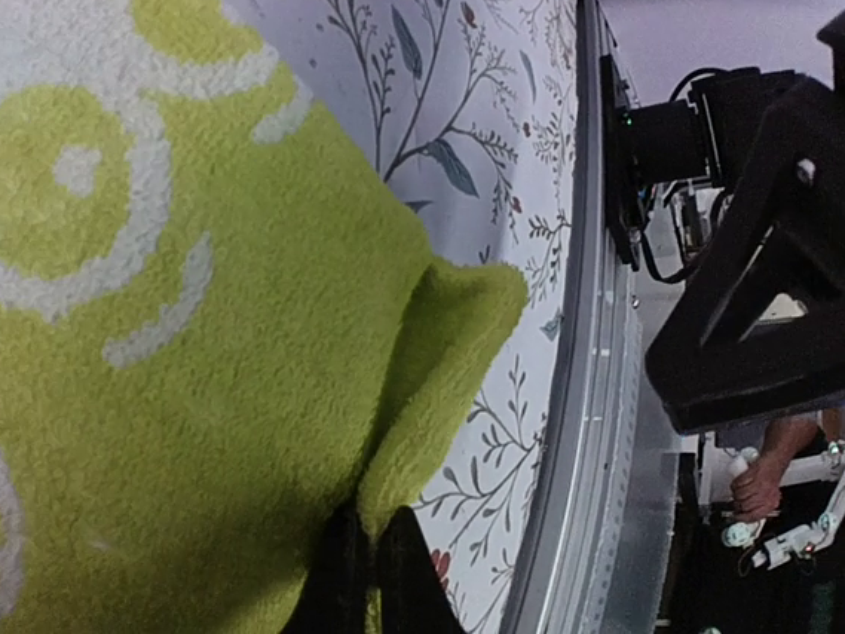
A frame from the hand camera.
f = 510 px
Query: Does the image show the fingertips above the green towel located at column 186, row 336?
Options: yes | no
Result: no
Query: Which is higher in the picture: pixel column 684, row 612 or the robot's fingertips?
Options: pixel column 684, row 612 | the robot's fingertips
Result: the robot's fingertips
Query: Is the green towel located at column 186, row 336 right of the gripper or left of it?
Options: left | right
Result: left
